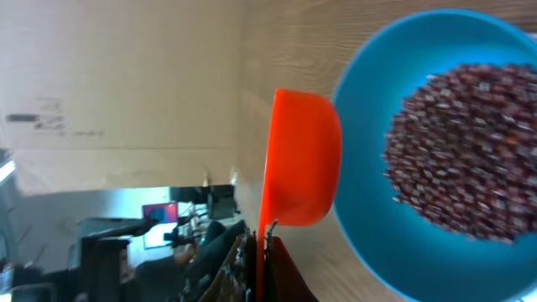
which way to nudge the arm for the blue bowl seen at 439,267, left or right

right

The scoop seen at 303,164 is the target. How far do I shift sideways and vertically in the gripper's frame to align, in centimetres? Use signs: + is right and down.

(+1.4, -2.4)

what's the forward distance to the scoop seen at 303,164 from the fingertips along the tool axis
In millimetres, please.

18

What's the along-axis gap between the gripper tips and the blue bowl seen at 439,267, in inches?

2.4

